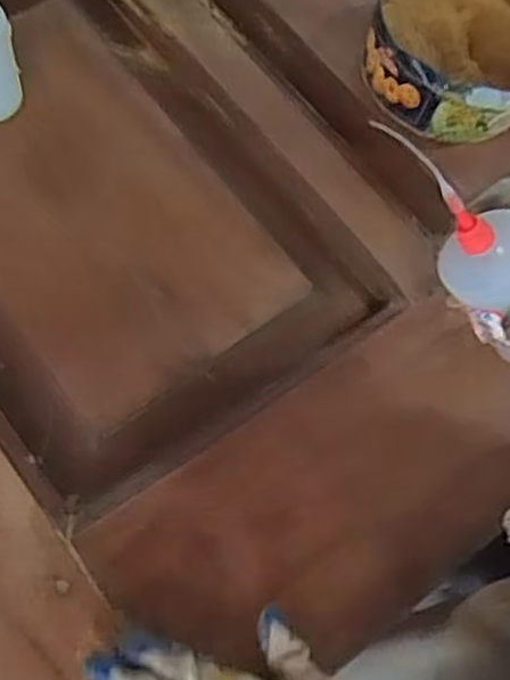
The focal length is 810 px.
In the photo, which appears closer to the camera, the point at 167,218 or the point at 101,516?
the point at 101,516

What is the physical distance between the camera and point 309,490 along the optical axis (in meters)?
0.542

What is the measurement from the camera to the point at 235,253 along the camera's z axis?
619mm

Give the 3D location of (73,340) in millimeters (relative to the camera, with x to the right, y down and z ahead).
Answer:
(-131, 1, 577)

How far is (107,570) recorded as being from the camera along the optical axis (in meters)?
0.504

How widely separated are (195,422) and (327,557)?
0.128m

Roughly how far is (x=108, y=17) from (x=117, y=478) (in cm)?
41.0

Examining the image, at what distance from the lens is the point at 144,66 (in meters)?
0.695

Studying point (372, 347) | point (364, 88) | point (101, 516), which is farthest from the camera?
point (364, 88)

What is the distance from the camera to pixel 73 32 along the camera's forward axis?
2.247 ft

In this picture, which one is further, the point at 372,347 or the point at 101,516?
the point at 372,347

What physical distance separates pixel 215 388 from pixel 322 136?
9.48 inches

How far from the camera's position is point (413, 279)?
62.4cm

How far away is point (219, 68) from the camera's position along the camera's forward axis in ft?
2.290

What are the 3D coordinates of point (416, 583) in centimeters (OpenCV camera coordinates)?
(10.5, 16.0, 52.9)

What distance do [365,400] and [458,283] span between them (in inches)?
6.41

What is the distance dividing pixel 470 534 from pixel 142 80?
450mm

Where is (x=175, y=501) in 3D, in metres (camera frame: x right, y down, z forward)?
(-0.053, 0.107, 0.529)

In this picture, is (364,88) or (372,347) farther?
(364,88)

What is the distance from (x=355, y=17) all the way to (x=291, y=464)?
0.415 meters

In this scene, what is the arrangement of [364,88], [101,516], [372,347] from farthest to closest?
1. [364,88]
2. [372,347]
3. [101,516]

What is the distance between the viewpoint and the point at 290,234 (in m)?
0.638

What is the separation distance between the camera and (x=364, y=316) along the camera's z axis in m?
0.619
